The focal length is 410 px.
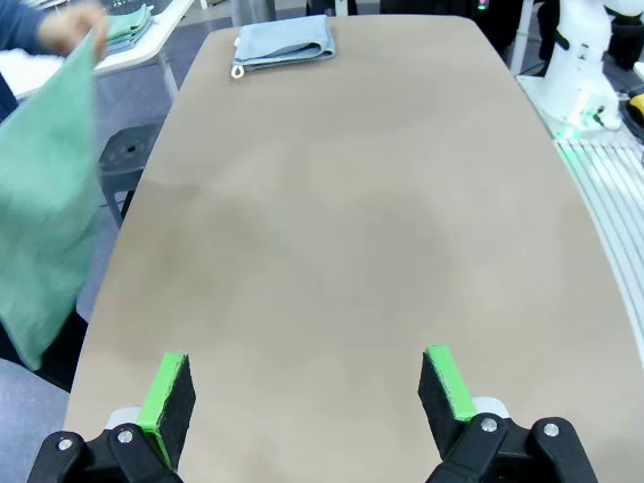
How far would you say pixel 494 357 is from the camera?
0.355m

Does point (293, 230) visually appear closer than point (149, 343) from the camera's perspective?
No

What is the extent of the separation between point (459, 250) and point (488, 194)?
0.099 metres

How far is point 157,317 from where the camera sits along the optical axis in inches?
16.02

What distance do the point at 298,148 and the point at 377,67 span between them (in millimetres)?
251

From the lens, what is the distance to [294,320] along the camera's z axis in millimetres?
395

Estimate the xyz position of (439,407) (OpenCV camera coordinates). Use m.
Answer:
(0.036, 0.049, 0.114)

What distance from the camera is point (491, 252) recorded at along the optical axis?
1.401ft

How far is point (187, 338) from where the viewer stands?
390 mm

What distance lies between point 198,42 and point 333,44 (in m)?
2.505

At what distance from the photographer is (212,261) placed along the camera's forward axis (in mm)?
446

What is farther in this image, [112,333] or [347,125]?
[347,125]

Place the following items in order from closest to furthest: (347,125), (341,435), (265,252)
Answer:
(341,435), (265,252), (347,125)

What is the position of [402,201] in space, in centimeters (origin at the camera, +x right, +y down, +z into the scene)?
(9.5, -4.8, 48.0)

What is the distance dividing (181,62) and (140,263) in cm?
258.7

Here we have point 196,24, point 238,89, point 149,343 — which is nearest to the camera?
point 149,343

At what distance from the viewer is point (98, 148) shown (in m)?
2.111

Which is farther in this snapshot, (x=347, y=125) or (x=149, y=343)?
(x=347, y=125)

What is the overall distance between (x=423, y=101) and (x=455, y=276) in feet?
1.034

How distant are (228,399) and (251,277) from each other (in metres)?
0.132

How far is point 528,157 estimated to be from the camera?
1.694 feet

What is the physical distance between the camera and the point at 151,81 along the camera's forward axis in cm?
252.2

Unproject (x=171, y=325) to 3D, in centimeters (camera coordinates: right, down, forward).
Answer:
(-15.4, 8.6, 40.1)
